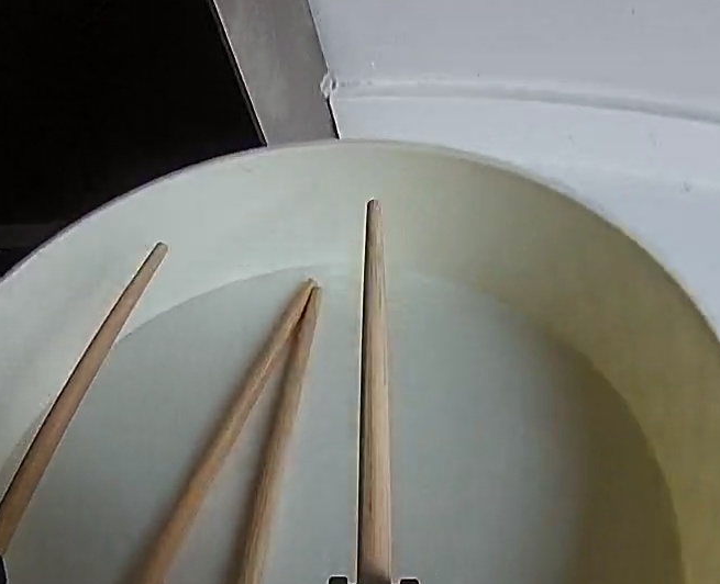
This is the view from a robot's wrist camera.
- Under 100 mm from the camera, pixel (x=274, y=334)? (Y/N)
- N
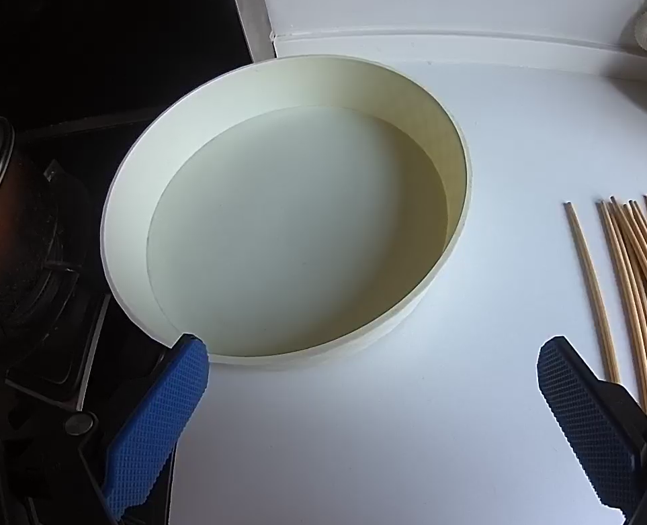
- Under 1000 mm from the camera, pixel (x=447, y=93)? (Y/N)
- Y
